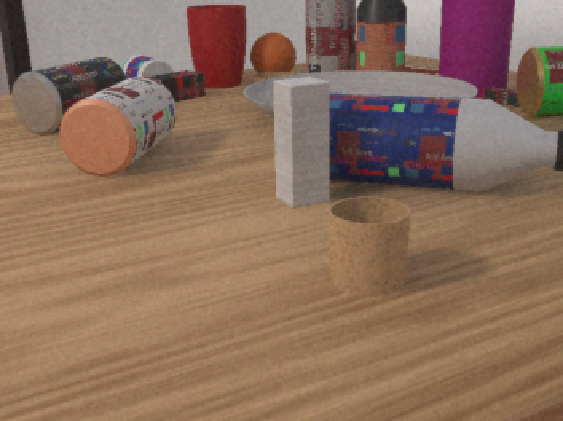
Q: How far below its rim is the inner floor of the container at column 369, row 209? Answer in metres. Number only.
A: 0.04
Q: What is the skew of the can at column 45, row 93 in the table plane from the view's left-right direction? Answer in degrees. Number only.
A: 65
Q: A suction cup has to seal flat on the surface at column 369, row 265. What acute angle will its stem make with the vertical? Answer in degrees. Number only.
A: 87
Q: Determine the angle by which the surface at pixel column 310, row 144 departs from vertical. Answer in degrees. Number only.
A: 0
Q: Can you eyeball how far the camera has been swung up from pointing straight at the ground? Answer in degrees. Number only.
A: 70
